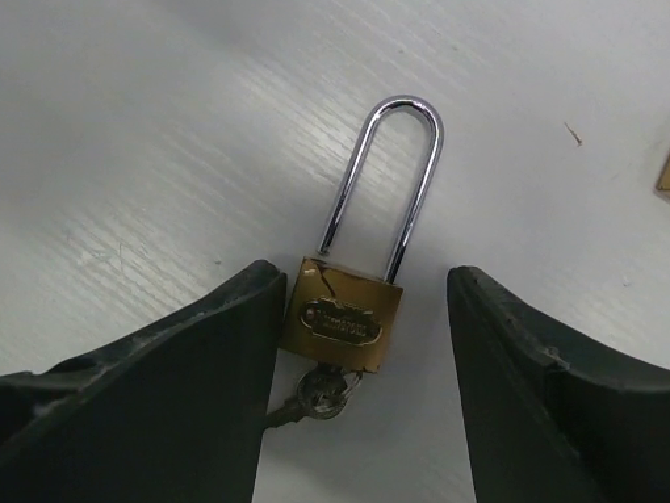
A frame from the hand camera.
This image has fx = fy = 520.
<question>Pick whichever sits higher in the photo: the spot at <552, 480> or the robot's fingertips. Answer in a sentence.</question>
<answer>The robot's fingertips are higher in the photo.</answer>
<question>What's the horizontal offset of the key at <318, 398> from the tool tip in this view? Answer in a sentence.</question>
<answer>That's 0.013 meters left.</answer>
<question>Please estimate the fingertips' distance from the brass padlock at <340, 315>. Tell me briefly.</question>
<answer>0.014 meters away.</answer>
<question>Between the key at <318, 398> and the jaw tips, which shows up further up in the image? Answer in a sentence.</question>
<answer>In the image, the jaw tips appear further up.</answer>
